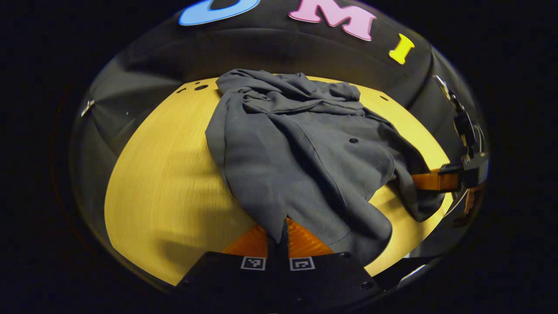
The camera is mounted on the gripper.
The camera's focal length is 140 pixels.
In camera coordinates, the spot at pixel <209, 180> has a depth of 0.158 m.
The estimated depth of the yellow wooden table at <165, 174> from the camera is 0.158 m.
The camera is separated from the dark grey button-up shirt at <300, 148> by 0.174 m.
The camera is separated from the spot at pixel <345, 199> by 0.127 m.
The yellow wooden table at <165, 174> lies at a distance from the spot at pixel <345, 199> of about 0.240 m.
